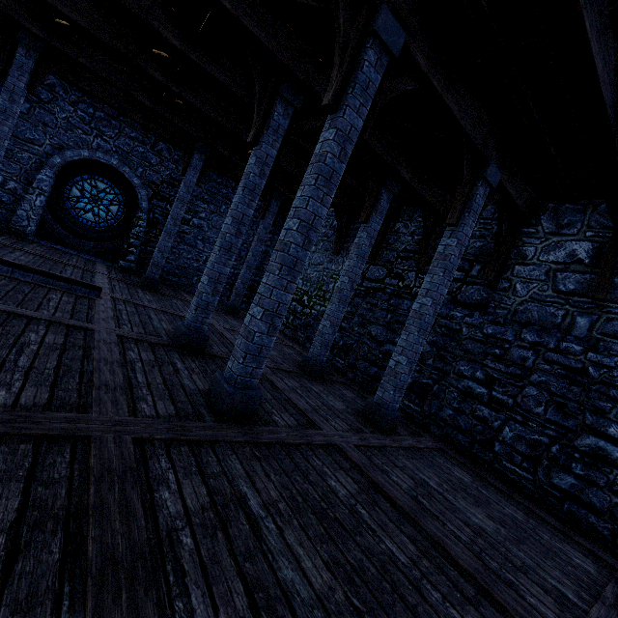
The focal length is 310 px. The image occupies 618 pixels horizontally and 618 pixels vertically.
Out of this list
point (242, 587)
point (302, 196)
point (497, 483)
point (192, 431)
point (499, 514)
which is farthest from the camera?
point (497, 483)

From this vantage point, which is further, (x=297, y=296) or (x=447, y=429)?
(x=297, y=296)

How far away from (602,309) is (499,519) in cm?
445

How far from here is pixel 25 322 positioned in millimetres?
4340

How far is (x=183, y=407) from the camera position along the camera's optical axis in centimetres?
375

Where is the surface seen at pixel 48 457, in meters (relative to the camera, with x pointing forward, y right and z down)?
(2.27, -1.91, 1.09)

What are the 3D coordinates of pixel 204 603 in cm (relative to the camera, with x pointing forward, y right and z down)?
(173, -59, 164)

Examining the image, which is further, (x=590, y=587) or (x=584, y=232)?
(x=584, y=232)

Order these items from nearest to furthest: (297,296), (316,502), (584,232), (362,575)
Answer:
(362,575) < (316,502) < (584,232) < (297,296)

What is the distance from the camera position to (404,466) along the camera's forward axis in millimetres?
4648

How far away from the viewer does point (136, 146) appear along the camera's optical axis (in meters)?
12.0

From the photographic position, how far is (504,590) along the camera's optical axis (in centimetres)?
278

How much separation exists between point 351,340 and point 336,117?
7.16m

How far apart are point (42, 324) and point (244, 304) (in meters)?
11.7

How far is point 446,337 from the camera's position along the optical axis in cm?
763

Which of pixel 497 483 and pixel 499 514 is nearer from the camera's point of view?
pixel 499 514

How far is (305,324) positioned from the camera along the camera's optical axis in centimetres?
1272

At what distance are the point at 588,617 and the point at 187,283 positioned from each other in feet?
48.1

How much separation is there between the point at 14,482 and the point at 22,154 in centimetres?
1302

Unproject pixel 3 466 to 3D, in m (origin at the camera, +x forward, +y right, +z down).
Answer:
(2.05, -2.03, 1.05)

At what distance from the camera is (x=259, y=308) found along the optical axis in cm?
398

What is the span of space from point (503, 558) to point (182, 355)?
5.23 metres

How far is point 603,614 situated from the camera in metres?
3.01
